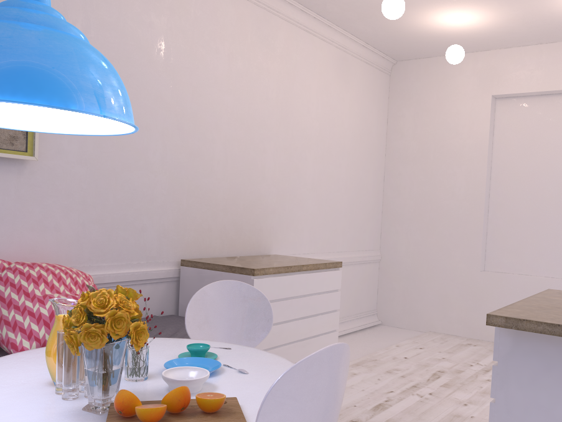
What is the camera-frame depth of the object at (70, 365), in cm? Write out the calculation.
Edge pixels: (63, 332), (63, 399)
True span parallel to the image plane ≈ 19.7 cm
Apparent span = 399 - 332 = 67 px
Focal length ≈ 550 px
Depth = focal length × true span / apparent span = 550 × 19.7 / 67 = 161.7 cm
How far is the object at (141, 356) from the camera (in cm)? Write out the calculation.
Edge pixels: (145, 297), (137, 381)
True span parallel to the image plane ≈ 27.6 cm
Apparent span = √((145 - 137)² + (381 - 297)²) = 84 px
Depth = focal length × true span / apparent span = 550 × 27.6 / 84 = 180.7 cm
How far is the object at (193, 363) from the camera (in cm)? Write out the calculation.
Edge pixels: (165, 362), (220, 367)
True span parallel to the image plane ≈ 19.1 cm
Apparent span = √((220 - 165)² + (367 - 362)²) = 55 px
Depth = focal length × true span / apparent span = 550 × 19.1 / 55 = 191.0 cm
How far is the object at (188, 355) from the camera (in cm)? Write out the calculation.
Edge pixels: (178, 354), (217, 356)
True span parallel to the image plane ≈ 14.7 cm
Apparent span = √((217 - 178)² + (356 - 354)²) = 39 px
Depth = focal length × true span / apparent span = 550 × 14.7 / 39 = 207.3 cm
